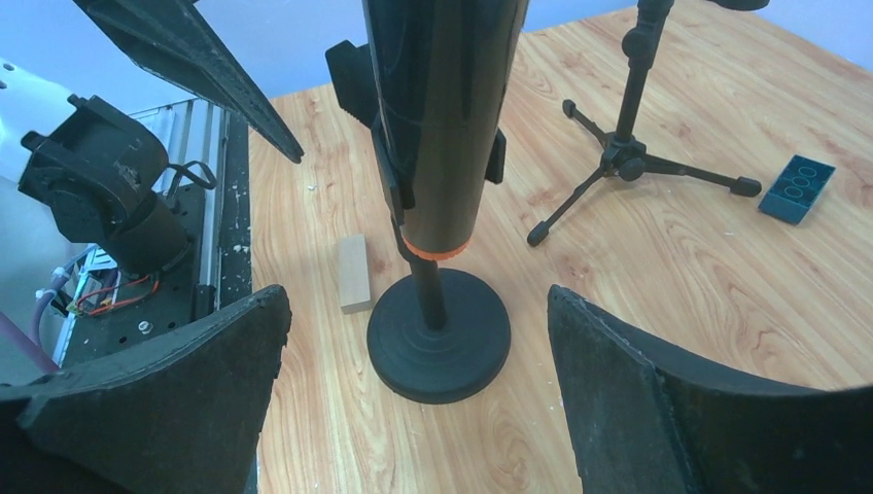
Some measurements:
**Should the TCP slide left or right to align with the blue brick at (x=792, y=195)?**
right

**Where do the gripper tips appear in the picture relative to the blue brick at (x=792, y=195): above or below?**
below

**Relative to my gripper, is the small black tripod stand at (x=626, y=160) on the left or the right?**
right

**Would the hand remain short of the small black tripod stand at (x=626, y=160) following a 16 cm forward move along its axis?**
yes

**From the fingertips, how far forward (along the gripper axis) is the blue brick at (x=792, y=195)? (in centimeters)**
19.0 cm

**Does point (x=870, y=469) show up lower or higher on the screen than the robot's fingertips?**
lower

